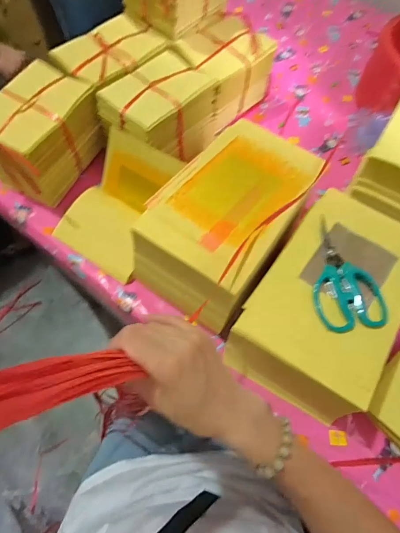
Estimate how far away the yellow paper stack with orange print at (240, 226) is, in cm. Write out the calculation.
Endpoints: (268, 131), (166, 301)
True span ≈ 29.0 cm
Apparent span = √((268 - 166)² + (301 - 131)²) = 198 px
Focal length ≈ 340 px
Depth = focal length × true span / apparent span = 340 × 29.0 / 198 = 49.8 cm
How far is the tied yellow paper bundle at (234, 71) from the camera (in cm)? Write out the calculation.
Endpoints: (212, 16), (254, 106)
True span ≈ 19.3 cm
Apparent span = √((254 - 212)² + (106 - 16)²) = 99 px
Depth = focal length × true span / apparent span = 340 × 19.3 / 99 = 66.3 cm
